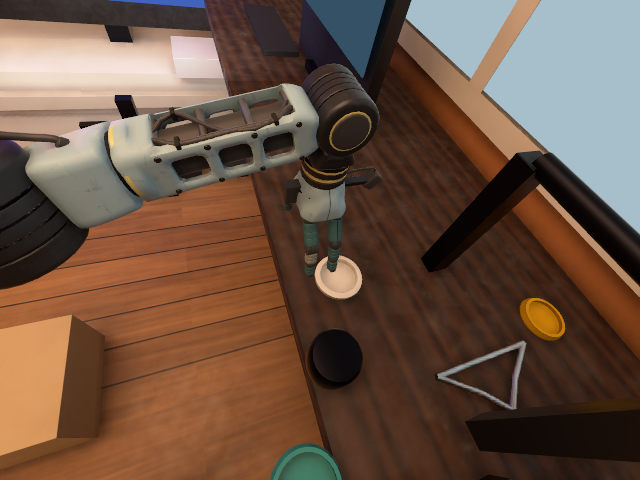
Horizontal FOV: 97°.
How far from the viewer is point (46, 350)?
88.6 centimetres

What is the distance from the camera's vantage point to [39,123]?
136.6cm

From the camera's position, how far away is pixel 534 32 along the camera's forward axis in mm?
682

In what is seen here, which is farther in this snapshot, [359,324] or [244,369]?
[244,369]

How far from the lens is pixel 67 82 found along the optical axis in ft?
4.163

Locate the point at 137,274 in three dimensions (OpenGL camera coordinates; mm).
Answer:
(-848, -160, -1322)

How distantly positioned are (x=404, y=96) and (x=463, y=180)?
45.5 cm

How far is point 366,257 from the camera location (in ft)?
2.118

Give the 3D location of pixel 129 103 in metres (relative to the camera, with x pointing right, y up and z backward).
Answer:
(-0.784, 0.562, -1.170)

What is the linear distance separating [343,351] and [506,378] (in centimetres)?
34.0

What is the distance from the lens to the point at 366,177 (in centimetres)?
40.1

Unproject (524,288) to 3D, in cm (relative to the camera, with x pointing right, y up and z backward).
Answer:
(48.5, -11.5, -67.4)

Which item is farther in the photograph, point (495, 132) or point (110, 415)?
point (110, 415)

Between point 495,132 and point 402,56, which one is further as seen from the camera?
point 402,56

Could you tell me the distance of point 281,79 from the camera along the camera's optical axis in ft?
3.330

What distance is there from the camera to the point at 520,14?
27.66 inches

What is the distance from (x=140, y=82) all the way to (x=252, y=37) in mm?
619

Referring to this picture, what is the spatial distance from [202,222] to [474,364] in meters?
1.407

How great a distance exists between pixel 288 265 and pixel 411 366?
30.6cm

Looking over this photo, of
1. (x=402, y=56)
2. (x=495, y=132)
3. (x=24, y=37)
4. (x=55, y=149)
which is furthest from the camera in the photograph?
(x=24, y=37)

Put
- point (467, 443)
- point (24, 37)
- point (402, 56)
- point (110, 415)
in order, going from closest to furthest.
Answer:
1. point (467, 443)
2. point (110, 415)
3. point (402, 56)
4. point (24, 37)

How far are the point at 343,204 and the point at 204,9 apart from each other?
62.71 inches

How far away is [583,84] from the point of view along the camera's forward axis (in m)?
0.612
